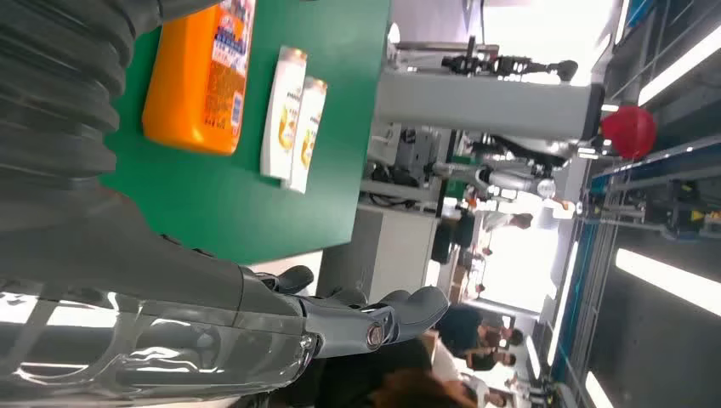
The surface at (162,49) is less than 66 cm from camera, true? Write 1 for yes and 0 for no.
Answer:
1
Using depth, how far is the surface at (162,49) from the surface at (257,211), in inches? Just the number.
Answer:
10.5
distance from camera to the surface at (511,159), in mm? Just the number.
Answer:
1719
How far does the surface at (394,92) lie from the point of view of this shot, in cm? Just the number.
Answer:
153.8
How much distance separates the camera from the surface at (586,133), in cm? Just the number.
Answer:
135.7
